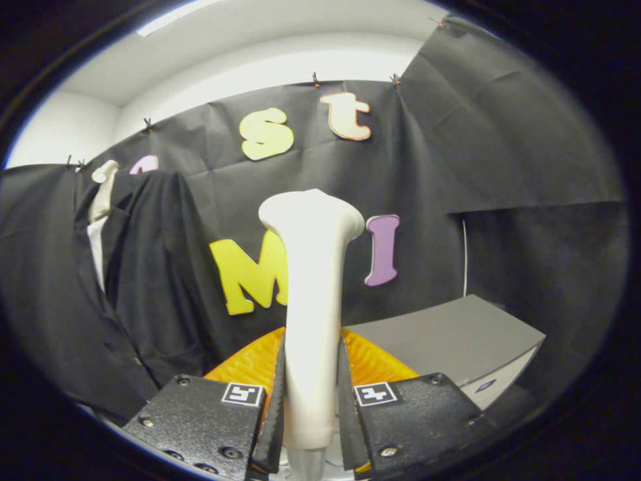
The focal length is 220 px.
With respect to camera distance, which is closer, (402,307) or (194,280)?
(194,280)

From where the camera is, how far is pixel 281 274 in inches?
27.56

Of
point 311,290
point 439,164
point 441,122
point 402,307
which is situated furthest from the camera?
point 402,307

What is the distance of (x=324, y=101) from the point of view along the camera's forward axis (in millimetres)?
671

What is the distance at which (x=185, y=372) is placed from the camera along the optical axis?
26.2 cm

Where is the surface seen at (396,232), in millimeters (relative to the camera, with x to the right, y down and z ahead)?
(278, -33, 750)

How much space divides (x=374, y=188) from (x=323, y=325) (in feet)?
2.254

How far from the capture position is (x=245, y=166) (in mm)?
675

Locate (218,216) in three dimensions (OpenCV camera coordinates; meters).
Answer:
(-0.348, -0.097, 0.671)

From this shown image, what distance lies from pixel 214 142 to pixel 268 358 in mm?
846

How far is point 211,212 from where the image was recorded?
66.8 centimetres

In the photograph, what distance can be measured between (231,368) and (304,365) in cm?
3.8

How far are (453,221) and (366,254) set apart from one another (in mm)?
355

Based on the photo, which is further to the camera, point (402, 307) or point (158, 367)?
point (402, 307)

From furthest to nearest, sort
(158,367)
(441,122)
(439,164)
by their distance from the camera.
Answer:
(439,164) → (441,122) → (158,367)

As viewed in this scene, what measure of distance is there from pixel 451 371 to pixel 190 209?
1.827ft

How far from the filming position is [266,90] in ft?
2.163

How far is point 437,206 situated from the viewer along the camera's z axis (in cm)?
68.1

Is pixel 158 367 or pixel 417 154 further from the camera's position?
pixel 417 154

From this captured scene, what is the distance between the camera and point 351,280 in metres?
0.750

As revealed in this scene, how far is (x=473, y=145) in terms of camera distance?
1.437 feet

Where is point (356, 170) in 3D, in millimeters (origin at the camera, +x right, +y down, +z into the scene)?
(125, -281, 706)

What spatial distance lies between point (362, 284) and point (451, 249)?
0.366 metres
